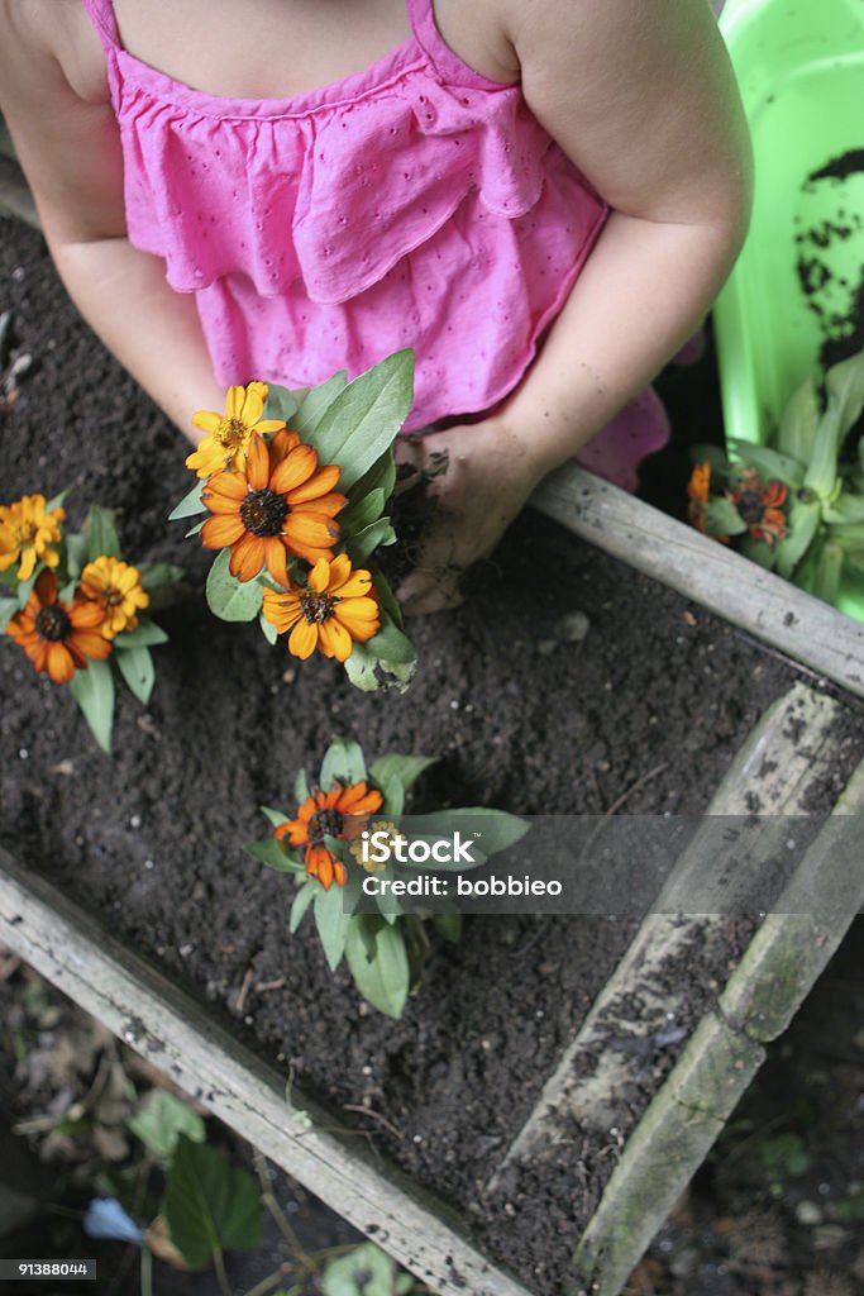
Out of the weathered wood plank near (677, 922) and the orange flower near (273, 508), the one further from the camera is the weathered wood plank.
Out of the green leaf near (366, 418) and point (806, 451), the one further from the camera is point (806, 451).
Out of the yellow flower near (325, 610) and point (801, 205), the one further from the camera is point (801, 205).
